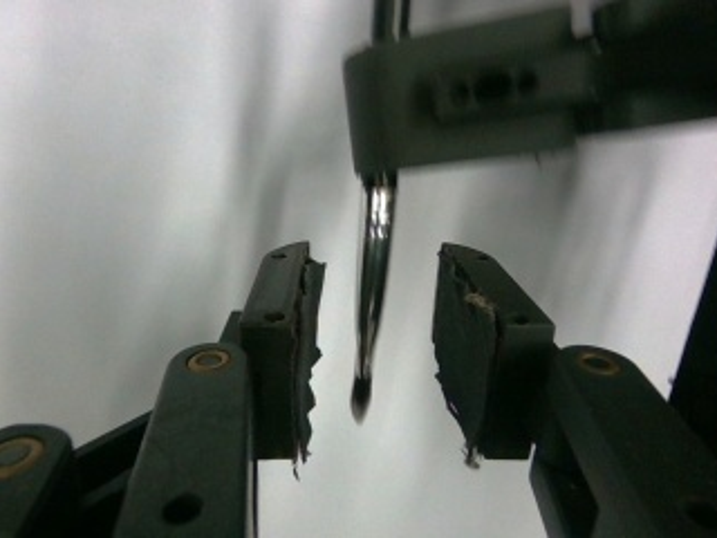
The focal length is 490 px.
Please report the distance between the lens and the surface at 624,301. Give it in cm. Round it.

19 cm

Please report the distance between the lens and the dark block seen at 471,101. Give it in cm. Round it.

8 cm

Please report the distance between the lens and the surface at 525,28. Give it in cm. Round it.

8 cm

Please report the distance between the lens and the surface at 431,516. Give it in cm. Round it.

19 cm

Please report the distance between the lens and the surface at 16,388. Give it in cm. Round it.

16 cm

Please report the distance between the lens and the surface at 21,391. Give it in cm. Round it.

16 cm

